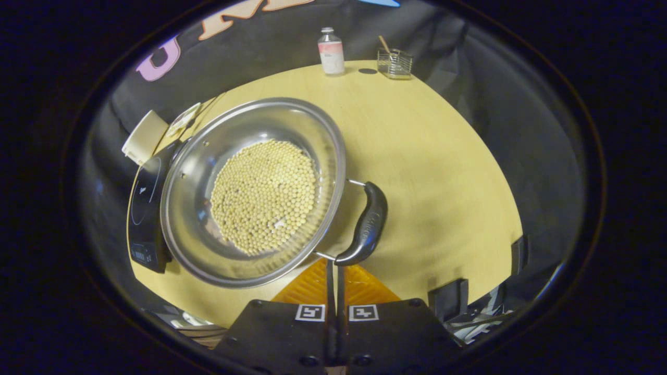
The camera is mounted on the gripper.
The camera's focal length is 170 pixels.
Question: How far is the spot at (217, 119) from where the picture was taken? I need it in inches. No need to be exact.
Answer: Approximately 8 in

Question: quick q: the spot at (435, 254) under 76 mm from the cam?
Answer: No

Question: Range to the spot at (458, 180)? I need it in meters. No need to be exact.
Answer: Approximately 0.21 m

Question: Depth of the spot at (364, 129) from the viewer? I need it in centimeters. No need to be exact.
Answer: Approximately 26 cm

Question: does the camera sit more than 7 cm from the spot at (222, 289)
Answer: Yes

